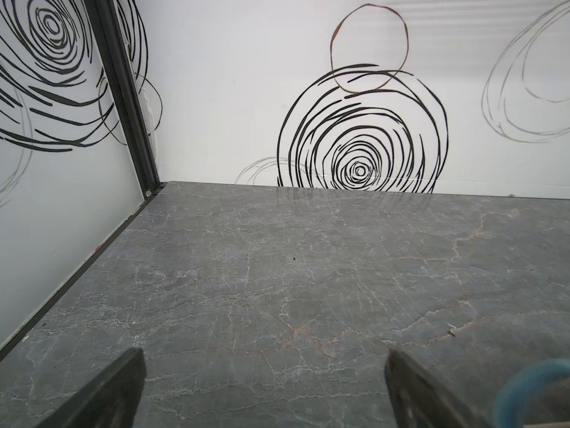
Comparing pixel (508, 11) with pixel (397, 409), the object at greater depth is pixel (508, 11).
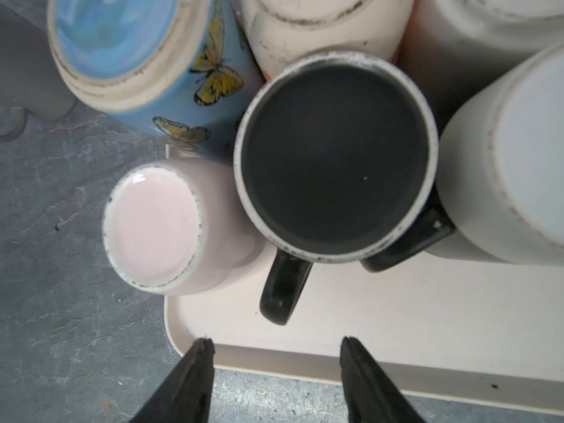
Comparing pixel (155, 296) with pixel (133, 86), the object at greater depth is pixel (155, 296).
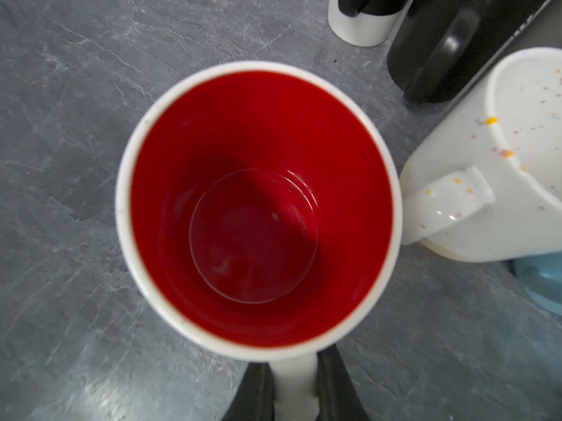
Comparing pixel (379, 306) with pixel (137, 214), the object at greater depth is pixel (379, 306).
